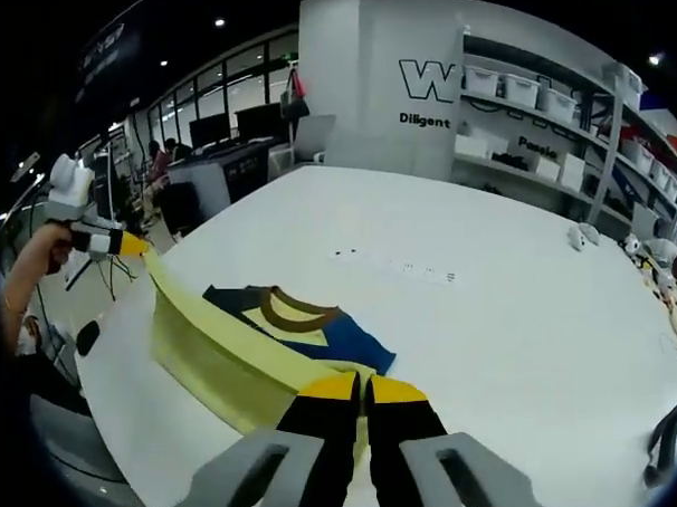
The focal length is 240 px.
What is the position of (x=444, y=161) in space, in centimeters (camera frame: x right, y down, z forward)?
(108.7, -98.9, 217.2)

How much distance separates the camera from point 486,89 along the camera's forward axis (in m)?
1.232

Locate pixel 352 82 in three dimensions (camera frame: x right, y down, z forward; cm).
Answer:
(9.9, -171.3, 189.4)

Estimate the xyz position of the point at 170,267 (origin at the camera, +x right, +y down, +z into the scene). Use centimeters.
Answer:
(-42.8, 2.8, 48.8)

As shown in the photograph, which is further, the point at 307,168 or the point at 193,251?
the point at 307,168

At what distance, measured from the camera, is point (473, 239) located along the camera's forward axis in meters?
0.504

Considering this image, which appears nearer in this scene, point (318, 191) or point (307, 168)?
point (318, 191)

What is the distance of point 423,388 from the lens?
0.243 meters

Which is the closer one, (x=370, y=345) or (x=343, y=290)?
(x=370, y=345)

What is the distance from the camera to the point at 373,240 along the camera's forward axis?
20.25 inches

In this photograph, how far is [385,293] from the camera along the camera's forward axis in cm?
38.3

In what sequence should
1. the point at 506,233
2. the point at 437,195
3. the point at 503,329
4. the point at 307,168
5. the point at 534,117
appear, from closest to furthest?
the point at 503,329
the point at 506,233
the point at 437,195
the point at 307,168
the point at 534,117

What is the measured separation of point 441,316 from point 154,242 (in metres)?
3.015

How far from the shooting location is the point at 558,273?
15.01 inches

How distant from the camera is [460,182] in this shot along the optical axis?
2.119m

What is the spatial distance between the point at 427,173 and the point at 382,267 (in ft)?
7.391

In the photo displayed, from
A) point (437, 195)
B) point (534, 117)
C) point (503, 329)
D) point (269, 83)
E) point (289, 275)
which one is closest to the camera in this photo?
point (503, 329)

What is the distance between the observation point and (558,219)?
24.12 inches

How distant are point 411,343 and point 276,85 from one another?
3.793 m

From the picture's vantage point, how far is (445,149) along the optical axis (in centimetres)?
210.5

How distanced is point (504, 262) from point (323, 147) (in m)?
2.026

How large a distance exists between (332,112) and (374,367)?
2.480 metres

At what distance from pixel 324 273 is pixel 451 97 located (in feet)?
7.825
